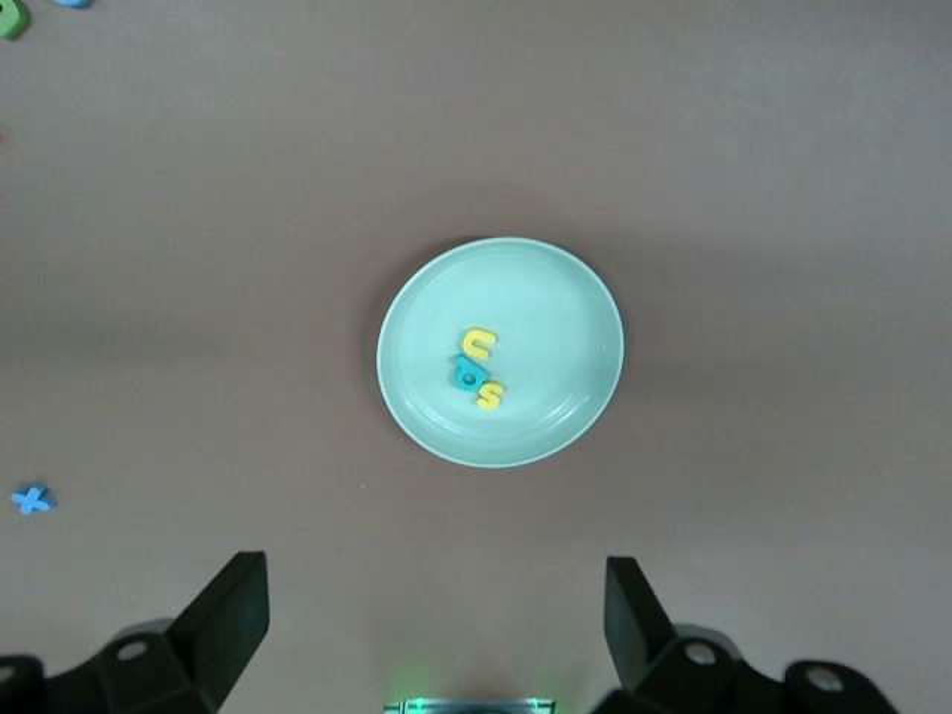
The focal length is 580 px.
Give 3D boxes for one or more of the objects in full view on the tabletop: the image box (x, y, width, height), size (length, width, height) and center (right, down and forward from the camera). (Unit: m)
1. turquoise plate: [376, 238, 247, 229]; [0.194, 0.192, 0.020]; [0.022, 0.001, 0.476] m

